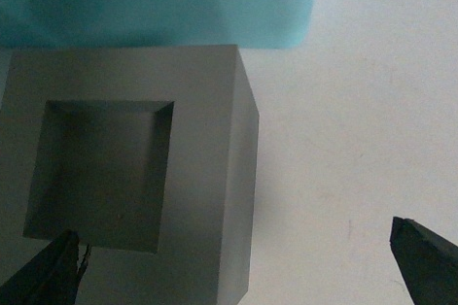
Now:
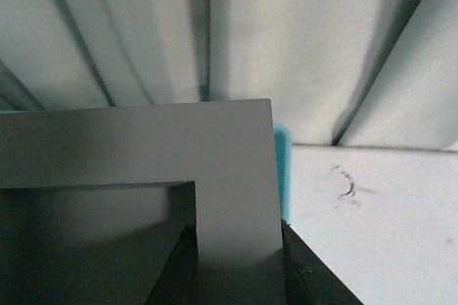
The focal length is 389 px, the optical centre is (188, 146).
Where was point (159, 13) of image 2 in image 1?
out of view
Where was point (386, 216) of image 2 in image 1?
out of view
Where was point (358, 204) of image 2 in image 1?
out of view
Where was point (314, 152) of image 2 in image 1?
out of view
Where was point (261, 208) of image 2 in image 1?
moved
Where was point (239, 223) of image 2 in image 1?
moved
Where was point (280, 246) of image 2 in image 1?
on the gripper
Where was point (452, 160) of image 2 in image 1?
out of view
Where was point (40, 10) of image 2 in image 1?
out of view
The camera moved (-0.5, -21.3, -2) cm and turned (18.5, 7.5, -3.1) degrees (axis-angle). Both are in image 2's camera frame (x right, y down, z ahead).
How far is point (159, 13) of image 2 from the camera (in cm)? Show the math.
In image 1: out of view, so can't triangulate
Depth ≈ 22.6 cm
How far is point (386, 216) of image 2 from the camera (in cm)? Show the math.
In image 1: out of view, so can't triangulate
Depth ≈ 33.1 cm
